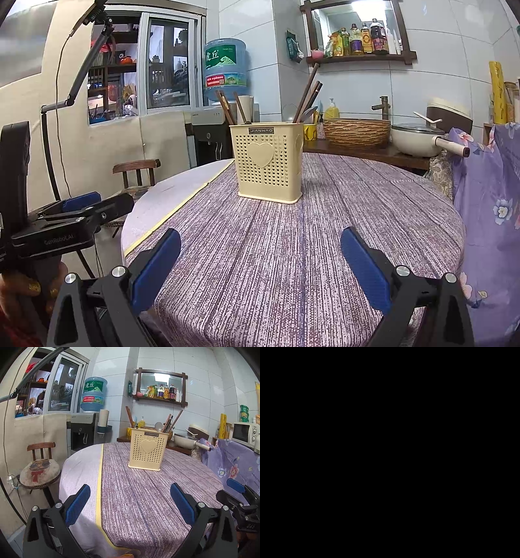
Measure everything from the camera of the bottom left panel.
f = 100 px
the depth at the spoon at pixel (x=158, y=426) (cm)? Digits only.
39
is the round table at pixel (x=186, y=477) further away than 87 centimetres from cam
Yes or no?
No
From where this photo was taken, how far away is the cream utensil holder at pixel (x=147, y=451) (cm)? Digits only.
37
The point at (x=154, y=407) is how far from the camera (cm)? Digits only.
126
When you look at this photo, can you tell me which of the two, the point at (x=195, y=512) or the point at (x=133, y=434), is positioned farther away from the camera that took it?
point at (x=133, y=434)
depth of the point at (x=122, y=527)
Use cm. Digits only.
15
